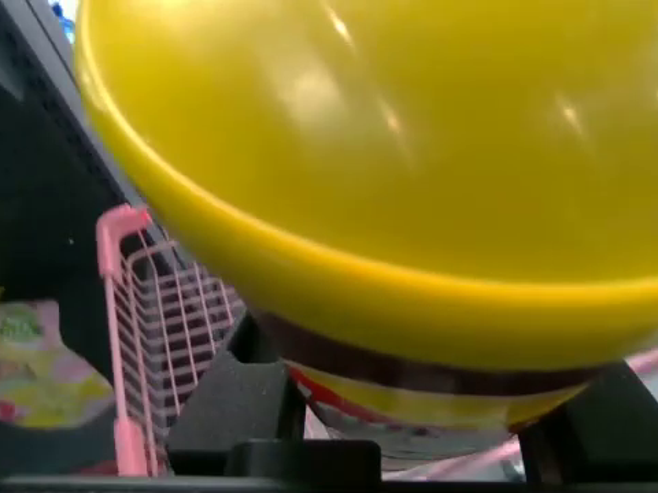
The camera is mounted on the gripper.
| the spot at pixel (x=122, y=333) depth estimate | 447 millimetres |
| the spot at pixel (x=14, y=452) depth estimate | 575 millimetres |
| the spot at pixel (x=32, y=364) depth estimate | 480 millimetres |
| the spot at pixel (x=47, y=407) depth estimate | 534 millimetres |
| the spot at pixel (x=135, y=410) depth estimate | 414 millimetres |
